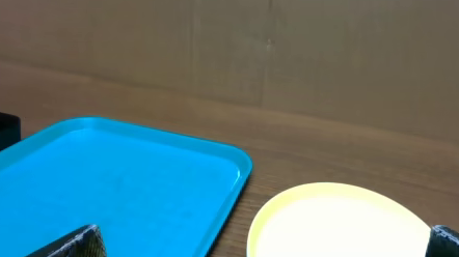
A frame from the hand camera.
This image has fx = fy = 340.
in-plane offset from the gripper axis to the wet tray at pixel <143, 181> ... 149 mm left; 169 mm down
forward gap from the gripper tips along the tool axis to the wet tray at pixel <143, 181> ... 270 mm
